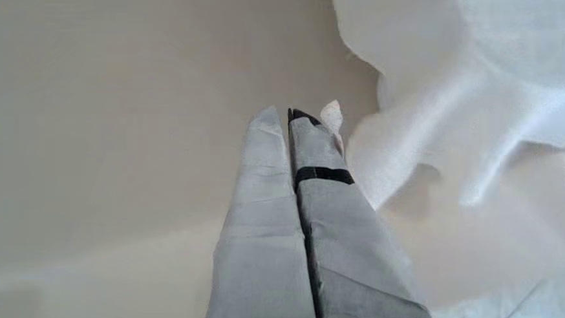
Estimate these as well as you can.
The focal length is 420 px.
| sensor-to-point (22, 22) distance | 35.1 cm |
| line length point (68, 26) to point (143, 312) | 25.2 cm |
| Euclidean distance point (234, 20) to point (228, 14) | 0.8 cm |
| distance camera to point (6, 61) | 34.0 cm |
| point (234, 20) depth value | 36.9 cm |
